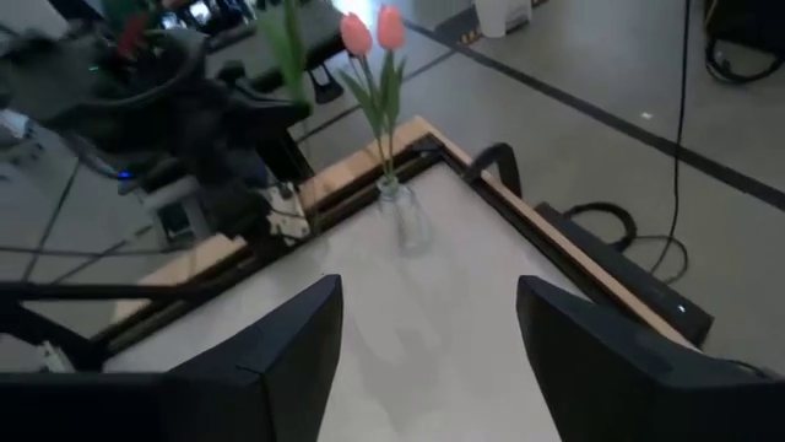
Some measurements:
how much do we shift the wrist sideways to center the fingers on the green leaf at (363,98) Answer: Left 50 mm.
Distance the end effector must still advance to draw level with the green leaf at (363,98)? Answer: 415 mm.
How far is it, along the gripper's heading, from the fingertips to the pink tulip at (356,34)? Answer: 383 mm.
How much should the hand move in the plane normal to the approach direction to point right at the pink tulip at (356,34)? Answer: Left 54 mm, then up 94 mm.
In its own camera frame, must the tool tip rise or drop to point straight at the green leaf at (363,98)? Answer: Up.
